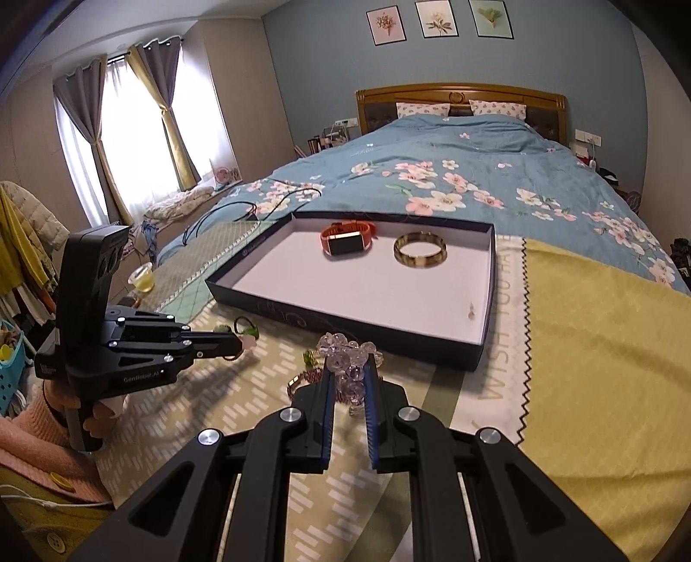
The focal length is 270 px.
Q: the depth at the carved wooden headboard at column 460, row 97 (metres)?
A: 1.469 m.
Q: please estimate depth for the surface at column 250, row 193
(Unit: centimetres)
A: 100.5 cm.
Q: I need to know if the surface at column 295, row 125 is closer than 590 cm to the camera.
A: Yep.
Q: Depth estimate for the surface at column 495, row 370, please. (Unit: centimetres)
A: 16.9 cm.
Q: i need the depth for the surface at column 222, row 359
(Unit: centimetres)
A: 22.7 cm.
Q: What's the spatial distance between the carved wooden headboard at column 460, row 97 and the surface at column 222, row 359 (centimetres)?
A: 226.1 cm.
